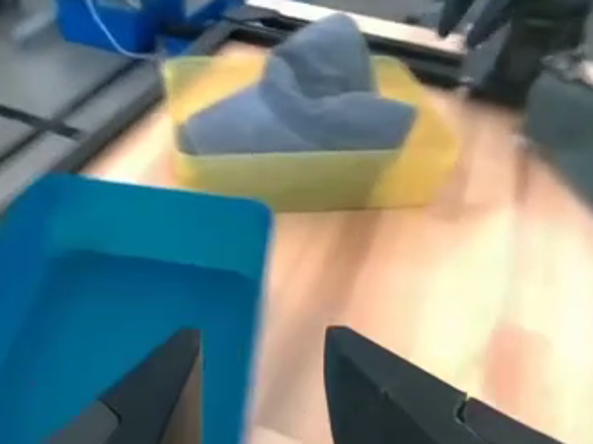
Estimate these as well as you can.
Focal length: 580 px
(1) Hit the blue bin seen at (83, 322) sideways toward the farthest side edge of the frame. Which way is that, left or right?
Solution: right
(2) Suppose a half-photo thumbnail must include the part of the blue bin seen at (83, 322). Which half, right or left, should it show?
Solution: left
